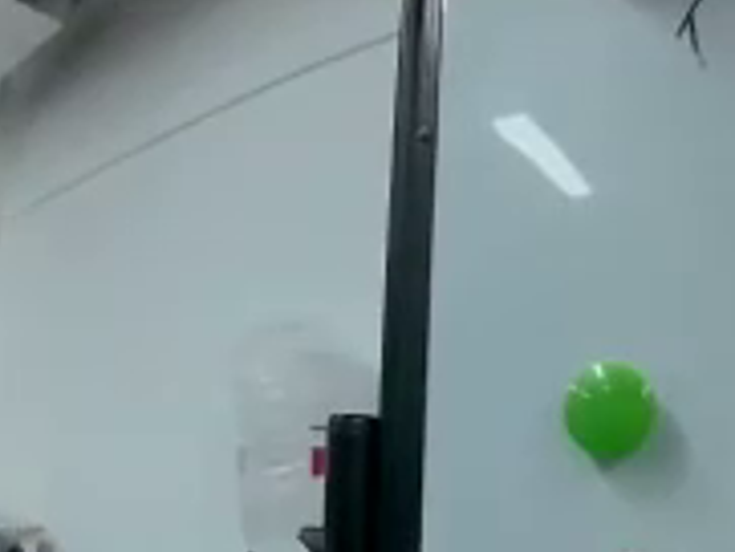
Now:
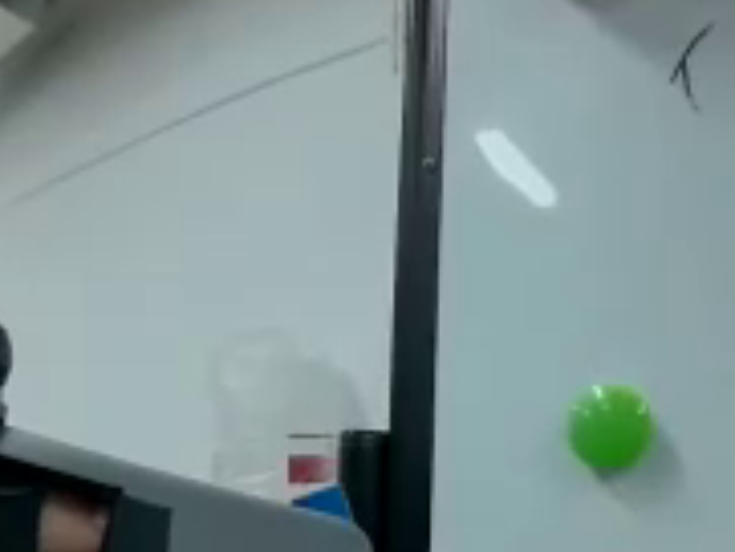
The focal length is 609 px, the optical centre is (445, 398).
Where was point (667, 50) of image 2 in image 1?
[673, 4]
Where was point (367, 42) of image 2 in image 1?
[387, 33]
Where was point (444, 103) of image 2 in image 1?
[439, 72]
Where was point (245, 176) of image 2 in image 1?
[269, 169]
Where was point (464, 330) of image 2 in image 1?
[459, 308]
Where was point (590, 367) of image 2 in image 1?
[592, 345]
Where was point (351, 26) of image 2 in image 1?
[371, 18]
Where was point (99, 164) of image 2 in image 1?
[125, 160]
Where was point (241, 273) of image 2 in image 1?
[265, 267]
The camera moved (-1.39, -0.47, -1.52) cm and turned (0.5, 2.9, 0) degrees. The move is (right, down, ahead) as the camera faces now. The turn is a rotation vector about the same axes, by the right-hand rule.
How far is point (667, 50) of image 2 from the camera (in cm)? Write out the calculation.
Same point in image 1: (673, 4)
Lens distortion: too large to triangulate
Depth by eye: about 21.3 cm
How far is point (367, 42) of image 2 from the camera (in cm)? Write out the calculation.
Same point in image 1: (387, 33)
Lens distortion: too large to triangulate
Depth by eye: about 147.5 cm
